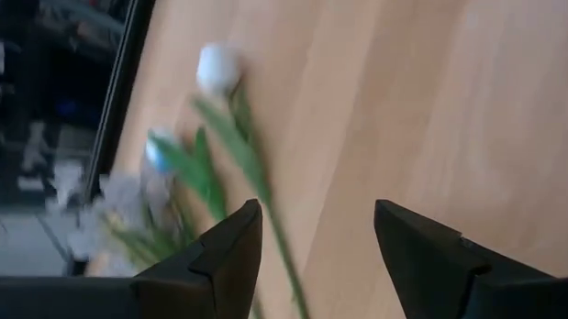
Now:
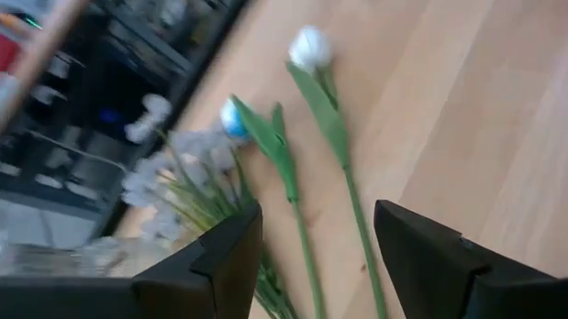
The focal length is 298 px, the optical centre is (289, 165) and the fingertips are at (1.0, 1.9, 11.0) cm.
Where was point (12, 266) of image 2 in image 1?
out of view
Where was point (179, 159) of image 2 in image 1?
[117, 204]
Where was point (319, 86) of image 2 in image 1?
[230, 116]
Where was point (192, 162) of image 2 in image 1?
[128, 206]
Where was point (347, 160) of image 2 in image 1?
[266, 191]
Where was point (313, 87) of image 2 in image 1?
[223, 120]
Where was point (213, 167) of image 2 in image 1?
[151, 206]
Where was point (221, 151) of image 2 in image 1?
[155, 189]
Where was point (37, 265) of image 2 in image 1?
out of view
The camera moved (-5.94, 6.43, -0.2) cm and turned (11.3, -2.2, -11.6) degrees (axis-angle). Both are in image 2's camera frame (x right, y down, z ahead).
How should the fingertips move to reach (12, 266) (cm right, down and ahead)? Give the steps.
Match in image 1: out of view, so can't triangulate
Estimated depth ~ 18.7 cm
Right of the camera ~ -17.6 cm
Down from the camera ~ 6.4 cm
Offset = (right, down, depth) - fingertips = (-17.6, 6.4, 18.7) - (1.0, 1.9, 11.0) = (-18.6, 4.5, 7.7) cm
If I closed now, would that point be between the fingertips? no
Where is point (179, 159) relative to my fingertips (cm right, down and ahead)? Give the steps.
Match in image 1: (117, 204)
Lens distortion: small
With the camera's turn undone = (117, 204) rotated by (-11.3, 2.2, 11.6) degrees = (116, 229)
Disparity in y = 229 - 159 = 70 px
Pixels from centre = 229 - 165 = 64 px
Depth = (focal length * move down - pixels from centre * move ahead) / disparity = (298 * 6.43 - 64 * (-0.2)) / 70 = (1916.14 - (-12.8)) / 70 = 1928.94 / 70 = 27.6 cm
Right of the camera = (x - centre x) * depth / focal length = (179 - 289) * 27.6 / 298 = -10.2 cm
Down from the camera = (y - centre y) * depth / focal length = (159 - 165) * 27.6 / 298 = -0.6 cm
Offset = (right, down, depth) - fingertips = (-10.2, -0.6, 27.6) - (1.0, 1.9, 11.0) = (-11.2, -2.5, 16.6) cm
If I closed now, would that point be between the fingertips? no
